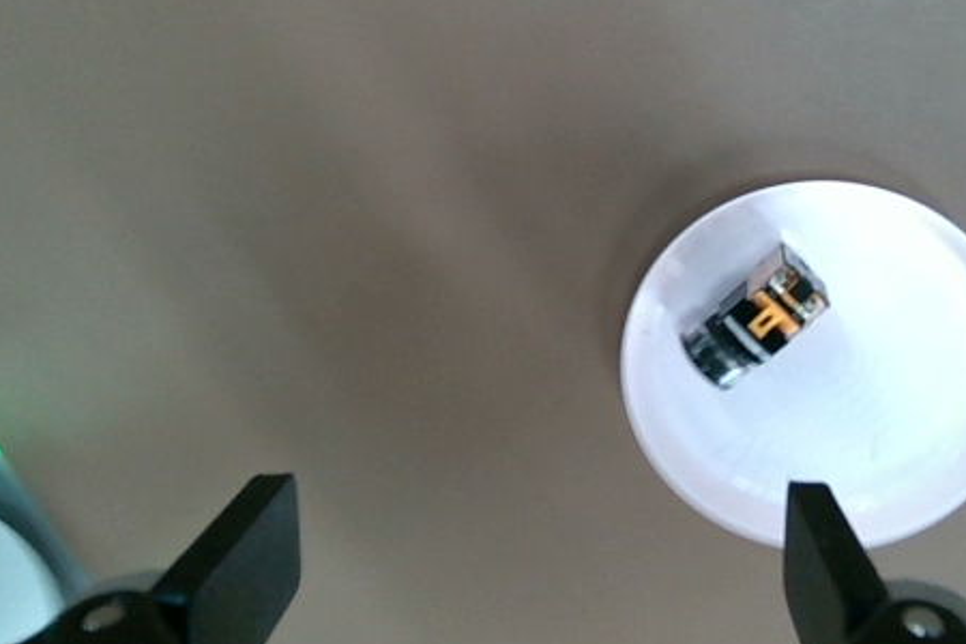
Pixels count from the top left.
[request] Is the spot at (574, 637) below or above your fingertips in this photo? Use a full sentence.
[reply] The spot at (574, 637) appears below the fingertips in the photo.
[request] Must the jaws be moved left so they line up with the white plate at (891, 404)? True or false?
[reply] false
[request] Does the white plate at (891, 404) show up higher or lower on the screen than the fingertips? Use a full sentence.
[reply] In the picture, the white plate at (891, 404) appears higher than the fingertips.
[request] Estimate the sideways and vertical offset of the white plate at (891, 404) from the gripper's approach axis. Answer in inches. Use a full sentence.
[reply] The in-plane displacement from the gripper axis to the white plate at (891, 404) amounts to 6.0 inches to the right and 2.7 inches down.
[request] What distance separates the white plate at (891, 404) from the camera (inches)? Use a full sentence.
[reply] The scene depth at the white plate at (891, 404) is 15.9 inches.
